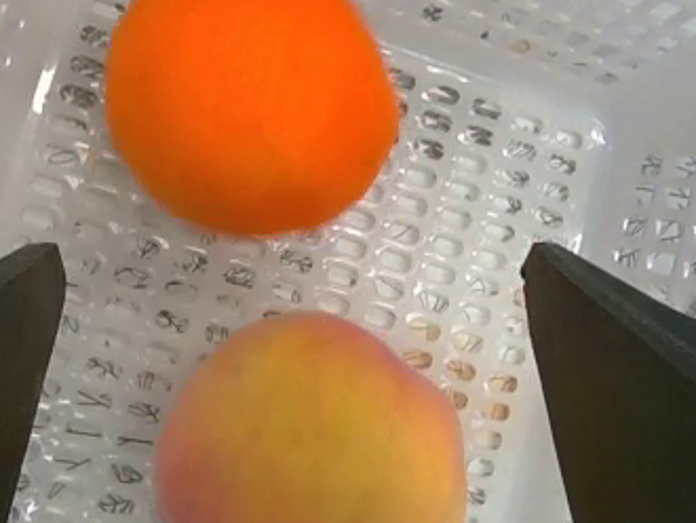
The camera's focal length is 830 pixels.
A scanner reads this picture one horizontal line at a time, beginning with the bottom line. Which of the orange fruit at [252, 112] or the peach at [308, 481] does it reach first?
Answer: the peach
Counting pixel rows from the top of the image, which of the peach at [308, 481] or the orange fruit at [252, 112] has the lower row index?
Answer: the orange fruit
